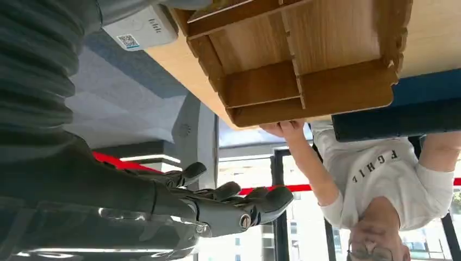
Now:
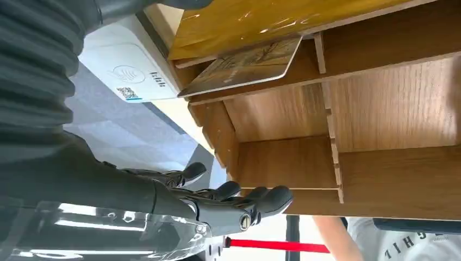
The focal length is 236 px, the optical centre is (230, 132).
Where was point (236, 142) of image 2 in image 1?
[223, 74]
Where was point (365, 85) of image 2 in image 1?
[315, 14]
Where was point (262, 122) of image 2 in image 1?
[241, 55]
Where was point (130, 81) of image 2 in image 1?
[131, 29]
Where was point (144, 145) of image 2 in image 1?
[126, 116]
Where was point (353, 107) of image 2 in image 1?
[308, 34]
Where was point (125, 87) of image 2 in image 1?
[126, 35]
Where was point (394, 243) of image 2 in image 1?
[360, 170]
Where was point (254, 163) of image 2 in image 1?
[238, 88]
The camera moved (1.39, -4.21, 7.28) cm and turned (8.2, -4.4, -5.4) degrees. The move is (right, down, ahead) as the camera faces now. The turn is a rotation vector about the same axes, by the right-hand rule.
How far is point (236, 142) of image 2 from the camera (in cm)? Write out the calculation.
Same point in image 1: (223, 74)
Lens distortion: small
Corrected for the turn = (223, 74) rotated by (-8.2, 4.4, 5.4) degrees = (245, 109)
Disparity in y = 109 − 142 = -33 px
Pixels from centre = 109 − 132 = -23 px
Depth = (focal length × move down − pixels from centre × move ahead) / disparity = (236 × (-4.21) − (-23) × 7.28) / (-33) = (-993.56 − (-167.44)) / (-33) = -826.12 / (-33) = 25.0 cm
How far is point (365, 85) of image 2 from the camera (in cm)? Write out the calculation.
Same point in image 1: (315, 14)
Lens distortion: small
Corrected for the turn = (315, 14) rotated by (-8.2, 4.4, 5.4) degrees = (340, 60)
Disparity in x = 340 − 365 = -25 px
Pixels from centre = 340 − 230 = 110 px
Depth = (focal length × move right − pixels from centre × move ahead) / disparity = (236 × 1.39 − 110 × 7.28) / (-25) = (328.04 − 800.8) / (-25) = -472.76 / (-25) = 18.9 cm
